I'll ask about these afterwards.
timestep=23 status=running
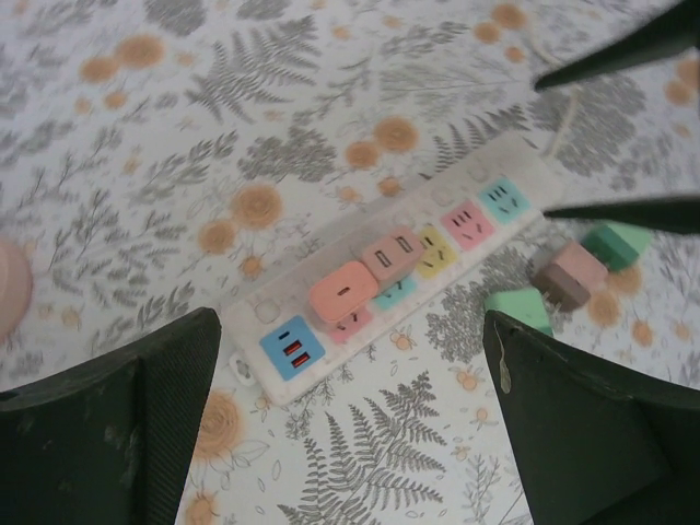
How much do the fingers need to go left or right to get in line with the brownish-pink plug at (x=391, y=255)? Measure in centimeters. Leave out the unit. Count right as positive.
+3

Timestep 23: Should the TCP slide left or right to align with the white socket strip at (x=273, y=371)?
left

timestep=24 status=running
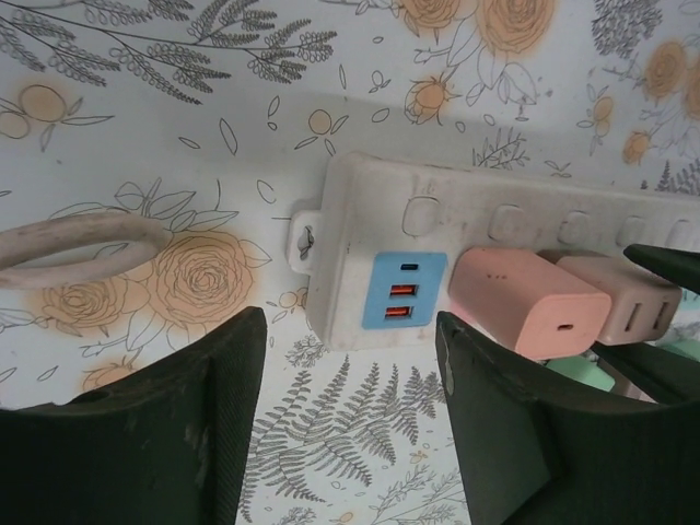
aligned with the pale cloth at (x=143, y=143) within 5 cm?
No.

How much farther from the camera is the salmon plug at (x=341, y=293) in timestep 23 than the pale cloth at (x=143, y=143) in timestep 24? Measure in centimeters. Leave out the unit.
12

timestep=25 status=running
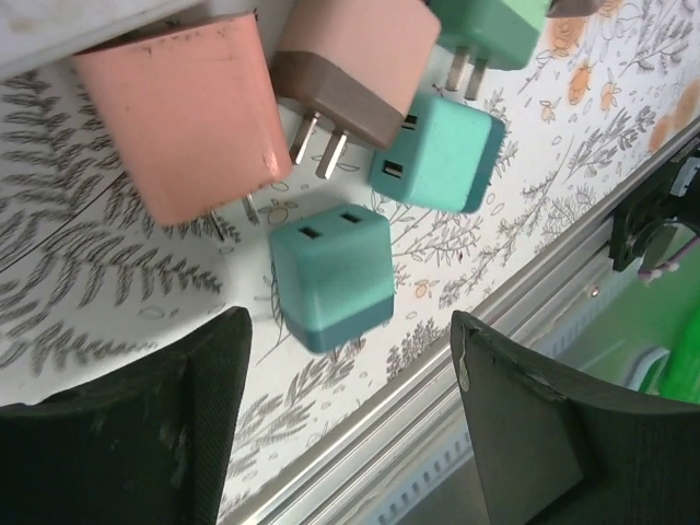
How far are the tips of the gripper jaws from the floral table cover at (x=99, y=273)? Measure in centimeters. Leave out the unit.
8

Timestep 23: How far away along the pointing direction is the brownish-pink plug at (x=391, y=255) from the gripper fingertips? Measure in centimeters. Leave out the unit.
10

